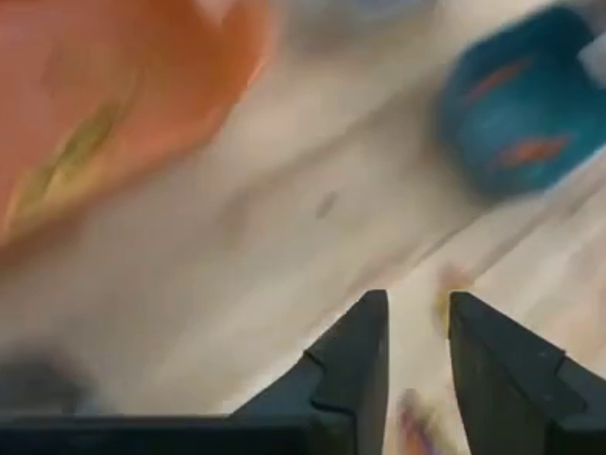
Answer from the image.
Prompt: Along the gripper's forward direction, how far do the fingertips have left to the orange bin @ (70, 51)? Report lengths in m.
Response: That'd be 0.292 m.

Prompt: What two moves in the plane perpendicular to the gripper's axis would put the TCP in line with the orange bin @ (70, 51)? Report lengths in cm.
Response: It's 23.8 cm left and 5.1 cm up.

